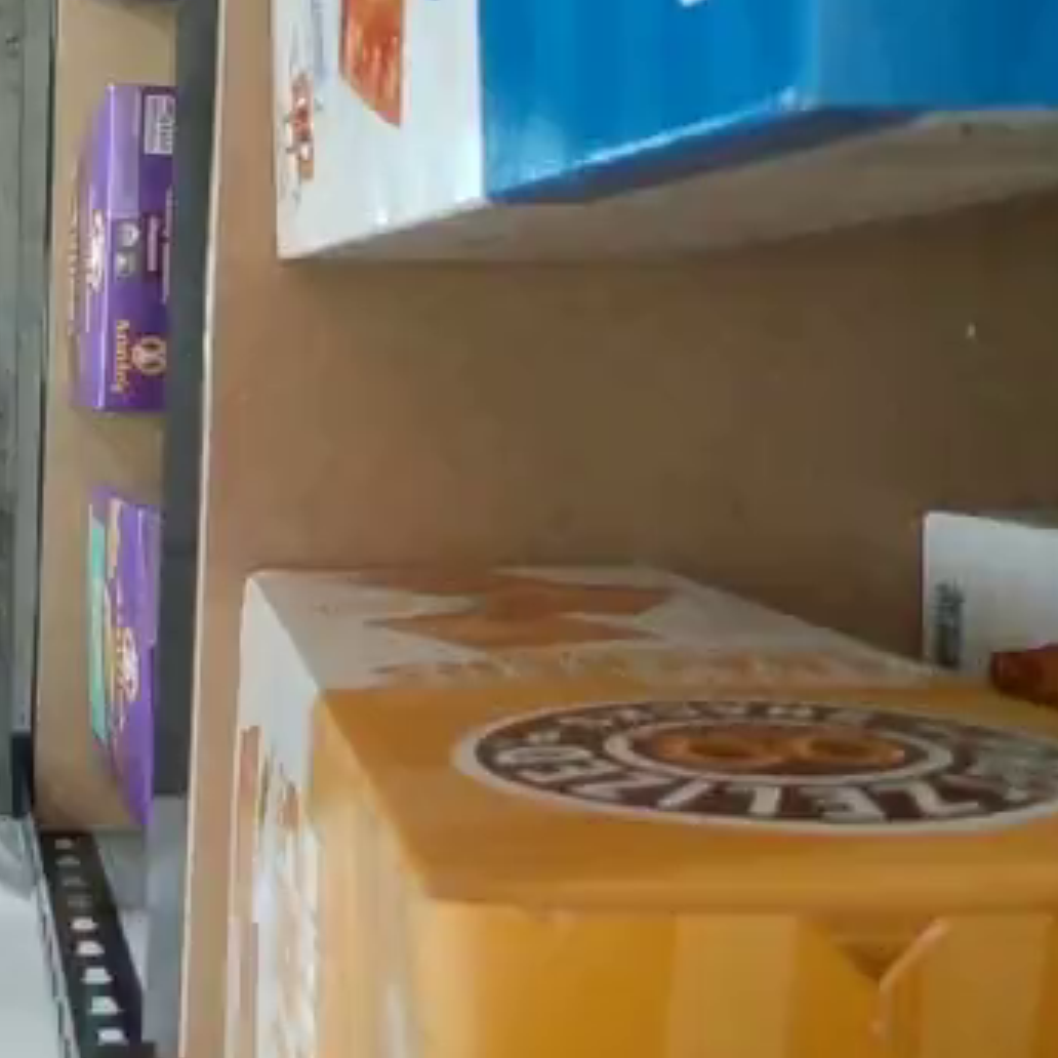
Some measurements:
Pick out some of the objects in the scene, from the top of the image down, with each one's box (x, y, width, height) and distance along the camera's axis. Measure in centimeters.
- purple box: [71, 86, 104, 326]; 77.7 cm
- purple box: [86, 492, 74, 335]; 82.4 cm

